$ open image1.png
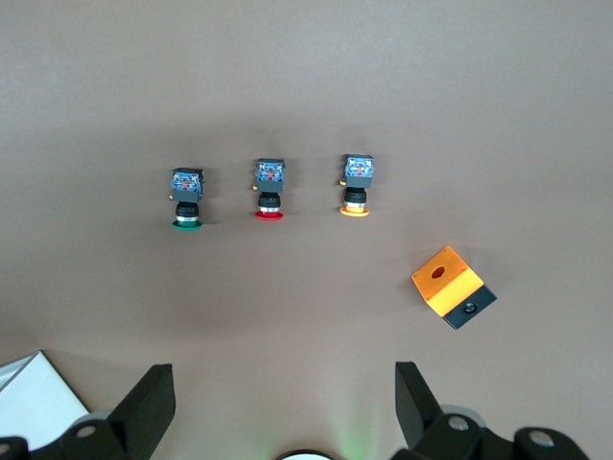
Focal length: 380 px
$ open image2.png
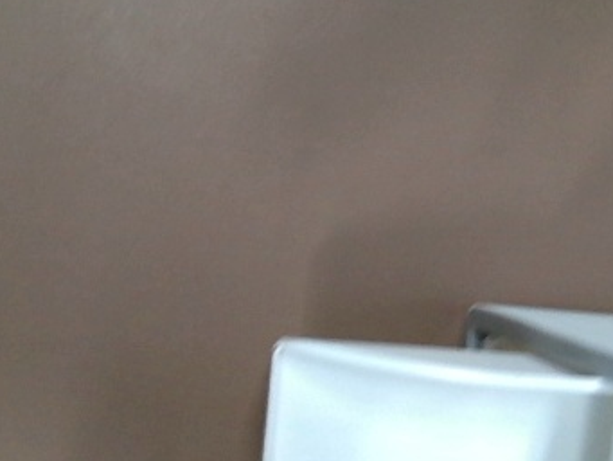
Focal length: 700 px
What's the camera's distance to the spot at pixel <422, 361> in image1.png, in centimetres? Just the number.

61.5

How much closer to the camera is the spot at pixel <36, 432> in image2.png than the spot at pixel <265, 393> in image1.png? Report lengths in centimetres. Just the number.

26.9

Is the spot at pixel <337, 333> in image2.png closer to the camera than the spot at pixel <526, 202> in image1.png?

yes

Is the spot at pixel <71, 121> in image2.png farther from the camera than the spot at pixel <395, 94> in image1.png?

no

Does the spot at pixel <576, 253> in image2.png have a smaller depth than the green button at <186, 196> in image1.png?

yes

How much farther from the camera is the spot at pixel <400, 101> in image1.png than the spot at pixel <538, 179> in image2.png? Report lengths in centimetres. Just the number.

7.0

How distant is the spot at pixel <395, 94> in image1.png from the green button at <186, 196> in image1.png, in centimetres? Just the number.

29.2

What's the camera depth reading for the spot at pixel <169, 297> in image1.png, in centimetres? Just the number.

56.4

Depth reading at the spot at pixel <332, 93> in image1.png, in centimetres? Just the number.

46.6

